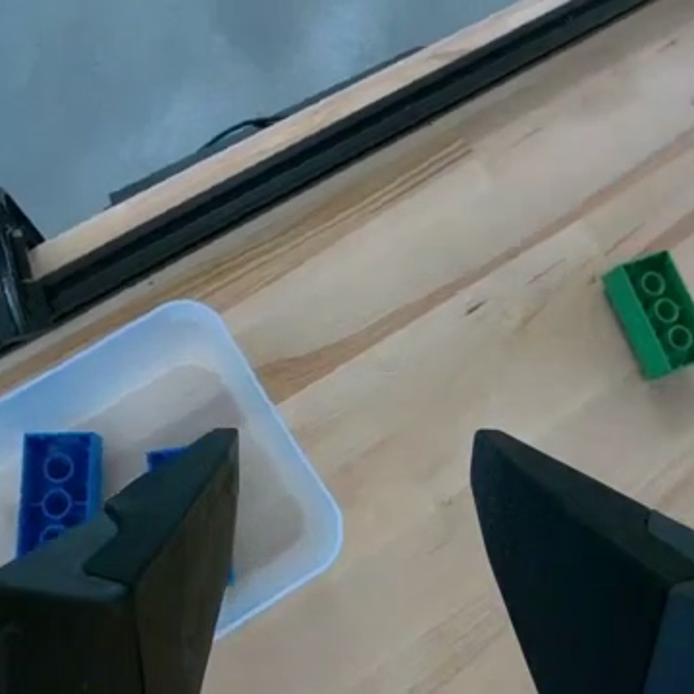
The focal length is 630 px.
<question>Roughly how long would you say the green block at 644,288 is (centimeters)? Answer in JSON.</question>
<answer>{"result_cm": 6.4}</answer>
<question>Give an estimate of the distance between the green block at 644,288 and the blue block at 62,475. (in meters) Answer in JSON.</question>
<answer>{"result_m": 0.315}</answer>
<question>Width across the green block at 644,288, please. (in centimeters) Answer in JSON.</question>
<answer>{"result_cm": 3.8}</answer>
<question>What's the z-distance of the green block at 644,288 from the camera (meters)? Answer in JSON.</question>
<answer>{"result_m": 0.336}</answer>
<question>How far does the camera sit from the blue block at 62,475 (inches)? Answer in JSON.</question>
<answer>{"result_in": 11.6}</answer>
